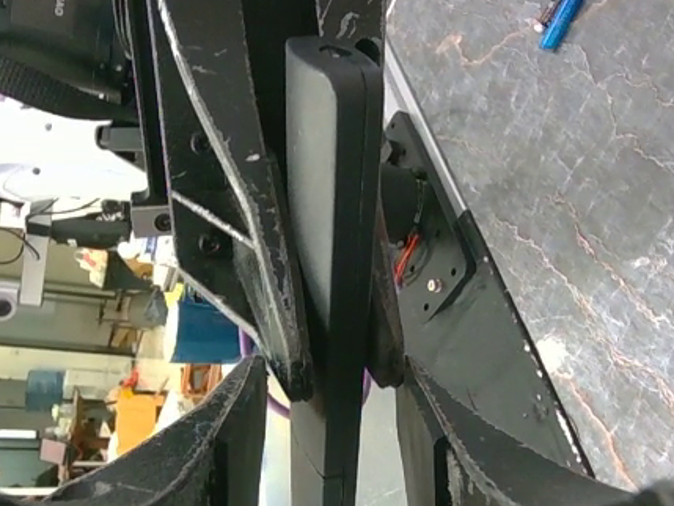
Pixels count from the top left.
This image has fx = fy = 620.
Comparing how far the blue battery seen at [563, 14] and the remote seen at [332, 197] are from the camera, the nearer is the remote.
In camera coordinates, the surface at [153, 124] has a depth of 0.185 meters.
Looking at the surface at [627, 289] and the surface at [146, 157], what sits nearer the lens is the surface at [146, 157].
